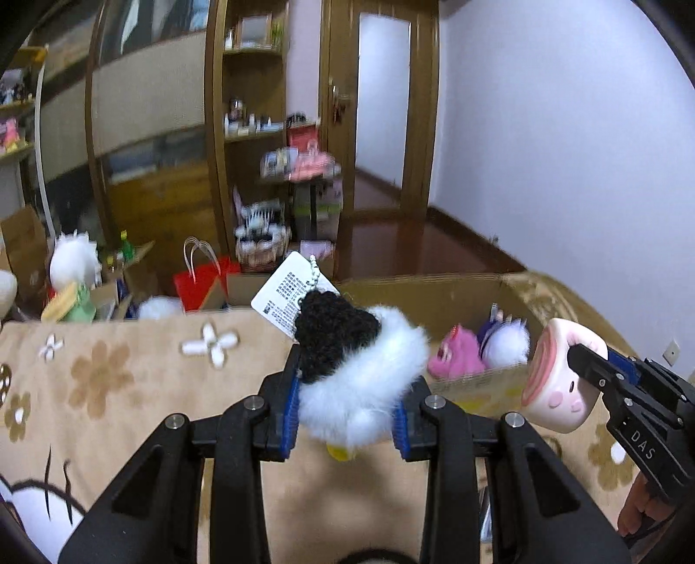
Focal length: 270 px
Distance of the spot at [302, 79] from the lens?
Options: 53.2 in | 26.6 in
53.2 in
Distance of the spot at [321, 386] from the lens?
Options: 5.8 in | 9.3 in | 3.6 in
3.6 in
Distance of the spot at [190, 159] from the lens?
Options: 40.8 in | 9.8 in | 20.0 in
40.8 in
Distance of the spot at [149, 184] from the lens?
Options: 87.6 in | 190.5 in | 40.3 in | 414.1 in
40.3 in
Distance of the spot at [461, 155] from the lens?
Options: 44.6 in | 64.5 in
64.5 in
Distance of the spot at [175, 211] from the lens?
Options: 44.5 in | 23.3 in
44.5 in
